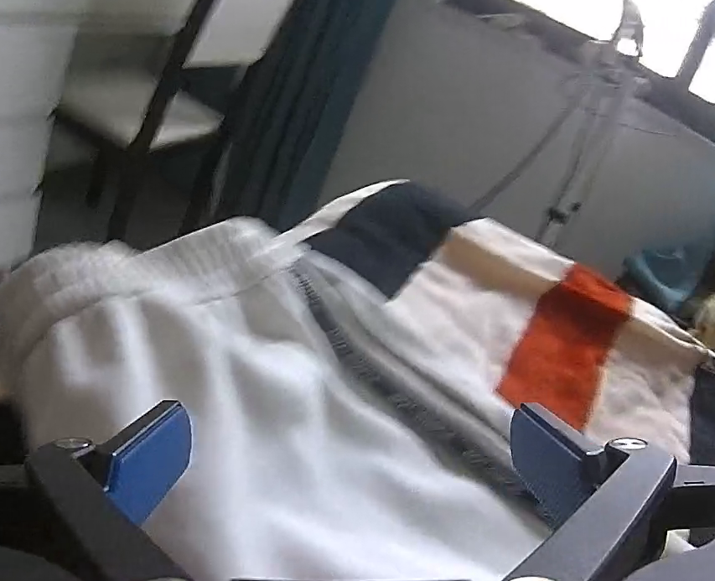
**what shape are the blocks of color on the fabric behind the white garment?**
broad straight-edged bands

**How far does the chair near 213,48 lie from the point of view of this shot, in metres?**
around 1.23 metres

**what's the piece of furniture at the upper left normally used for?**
sitting on

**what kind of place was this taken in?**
It looks like an indoor room with a window, a pale wall and a dark curtain.

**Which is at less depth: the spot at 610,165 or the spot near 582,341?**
the spot near 582,341

